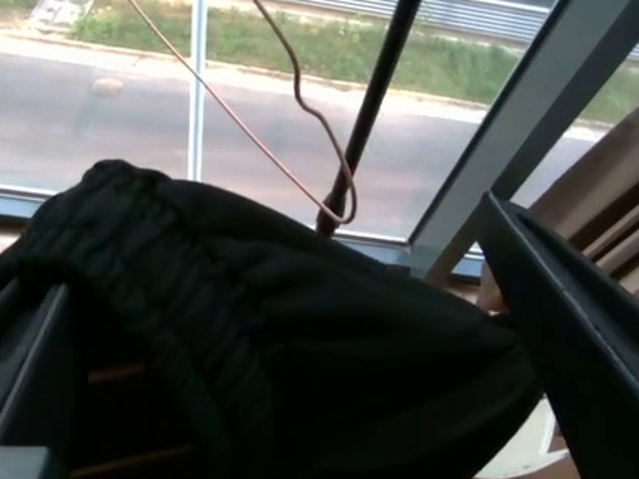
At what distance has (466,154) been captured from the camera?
4.263 ft

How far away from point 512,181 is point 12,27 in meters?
1.207

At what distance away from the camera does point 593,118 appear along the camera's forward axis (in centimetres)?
115.5

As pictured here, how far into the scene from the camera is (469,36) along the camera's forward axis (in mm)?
1088

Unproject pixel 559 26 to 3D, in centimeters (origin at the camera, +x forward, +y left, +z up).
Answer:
(98.3, -46.3, 41.7)

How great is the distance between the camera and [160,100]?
122.8cm

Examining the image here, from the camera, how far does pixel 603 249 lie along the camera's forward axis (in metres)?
1.179

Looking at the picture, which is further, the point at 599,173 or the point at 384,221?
the point at 384,221

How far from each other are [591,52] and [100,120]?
114.1 centimetres

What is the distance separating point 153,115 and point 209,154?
20.2cm

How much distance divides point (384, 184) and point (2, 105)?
3.538ft

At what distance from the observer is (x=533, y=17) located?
1054 millimetres

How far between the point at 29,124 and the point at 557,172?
1402 millimetres

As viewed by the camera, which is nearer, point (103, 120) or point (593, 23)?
point (593, 23)

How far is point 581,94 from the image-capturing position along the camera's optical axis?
0.978 m

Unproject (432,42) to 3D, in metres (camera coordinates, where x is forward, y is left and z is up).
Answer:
(1.095, -0.247, 0.439)

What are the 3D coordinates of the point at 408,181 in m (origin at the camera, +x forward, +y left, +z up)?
(1.434, -0.252, 0.170)

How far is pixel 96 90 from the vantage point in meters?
1.181

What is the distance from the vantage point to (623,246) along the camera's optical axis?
1120 millimetres

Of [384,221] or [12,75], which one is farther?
[384,221]

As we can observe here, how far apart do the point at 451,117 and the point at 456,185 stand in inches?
7.27
